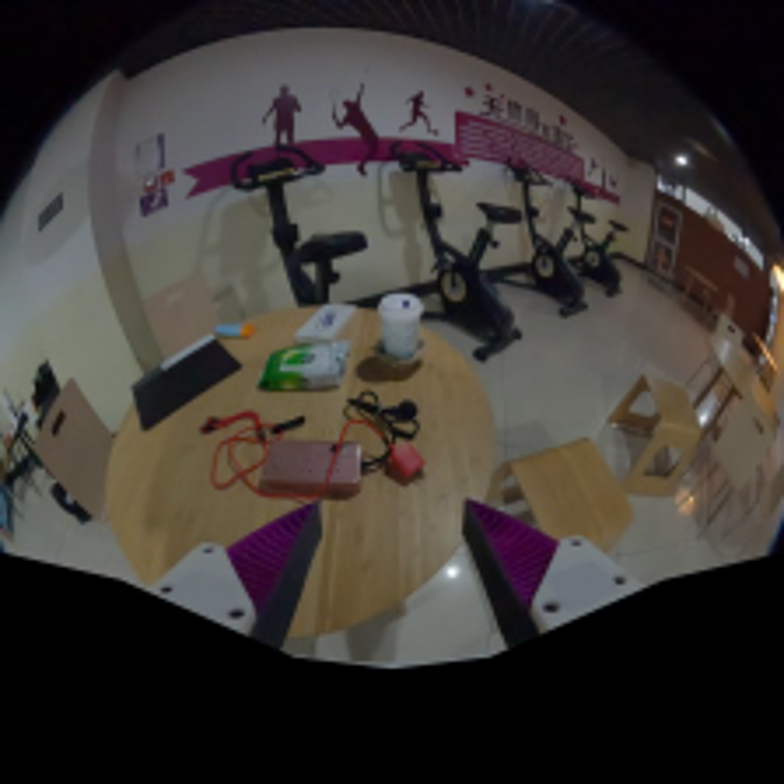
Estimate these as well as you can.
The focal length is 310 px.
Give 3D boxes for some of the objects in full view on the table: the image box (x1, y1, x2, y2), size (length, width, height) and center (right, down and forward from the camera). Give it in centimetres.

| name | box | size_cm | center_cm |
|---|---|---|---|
| red cube charger | [385, 444, 424, 483] | [5.2, 3.8, 4.9] | [2.0, 11.3, 46.9] |
| pink power bank | [259, 441, 360, 500] | [16.0, 8.2, 3.2] | [-12.8, 12.6, 47.1] |

